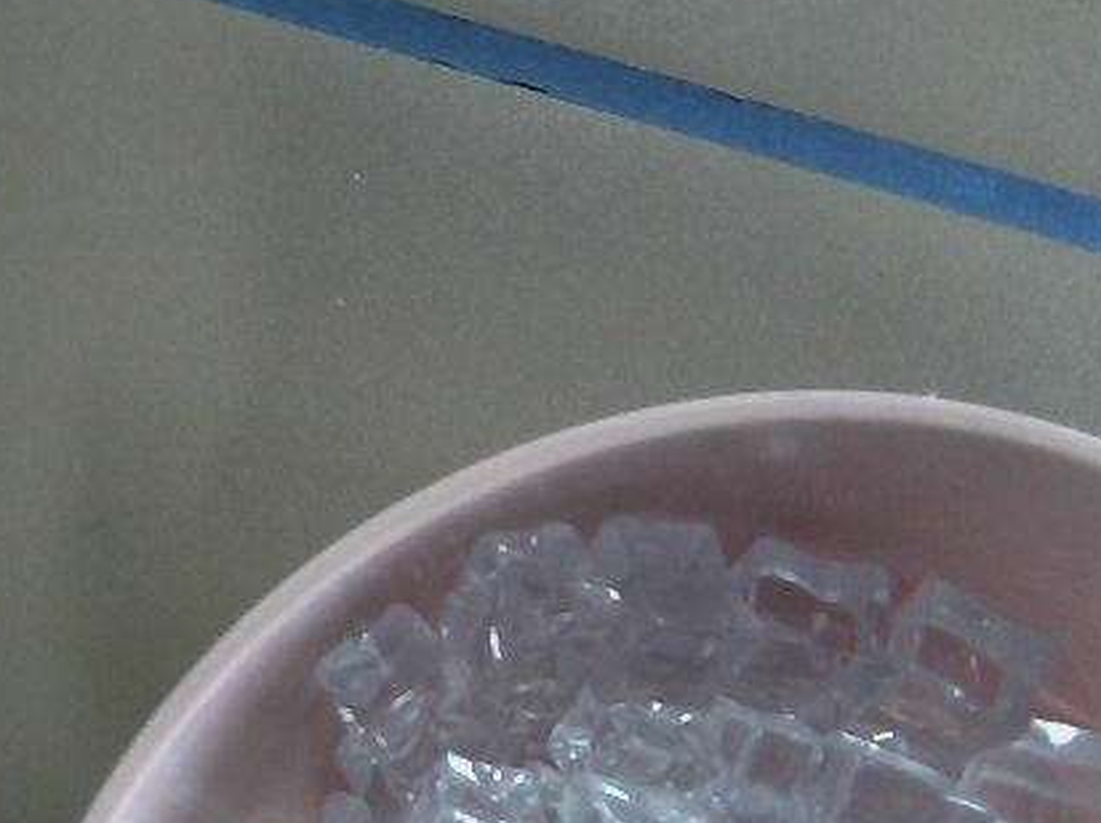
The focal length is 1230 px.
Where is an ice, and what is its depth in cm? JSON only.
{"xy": [966, 672], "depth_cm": 20.2}
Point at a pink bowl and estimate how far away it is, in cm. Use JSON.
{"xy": [1091, 542], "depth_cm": 16.7}
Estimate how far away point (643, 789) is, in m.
0.19
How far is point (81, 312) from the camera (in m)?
0.24
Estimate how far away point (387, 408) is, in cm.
24.4
